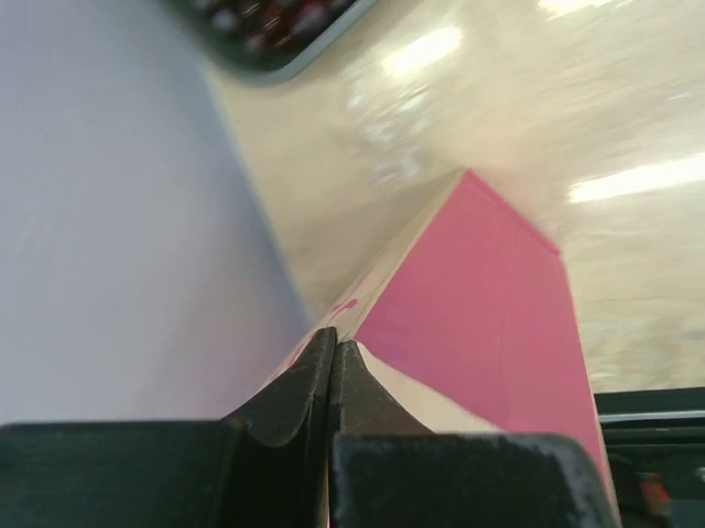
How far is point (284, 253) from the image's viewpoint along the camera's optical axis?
1.458ft

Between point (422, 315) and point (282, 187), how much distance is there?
27.1 cm

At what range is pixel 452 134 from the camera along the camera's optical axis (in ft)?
1.141

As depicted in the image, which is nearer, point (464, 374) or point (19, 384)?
point (464, 374)

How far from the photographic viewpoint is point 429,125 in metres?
0.350

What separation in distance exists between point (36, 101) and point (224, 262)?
192 mm

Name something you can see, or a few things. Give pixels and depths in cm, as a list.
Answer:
- bag [474, 298]: 21.4 cm

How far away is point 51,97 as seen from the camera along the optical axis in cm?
29.1

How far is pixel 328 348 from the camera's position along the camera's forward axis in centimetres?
12.1

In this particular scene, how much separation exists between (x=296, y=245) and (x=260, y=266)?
0.190 ft

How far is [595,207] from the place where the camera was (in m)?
0.340

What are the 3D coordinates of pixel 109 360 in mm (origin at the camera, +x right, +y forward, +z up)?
(-177, 301, -66)

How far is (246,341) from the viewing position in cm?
42.9

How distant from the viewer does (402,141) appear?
361 millimetres

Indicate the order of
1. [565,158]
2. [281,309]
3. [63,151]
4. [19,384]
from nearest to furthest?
[19,384] < [63,151] < [565,158] < [281,309]

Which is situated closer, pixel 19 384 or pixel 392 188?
pixel 19 384

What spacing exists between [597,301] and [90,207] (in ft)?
1.353

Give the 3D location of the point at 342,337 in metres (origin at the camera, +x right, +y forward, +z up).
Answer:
(-0.006, 0.142, -0.023)
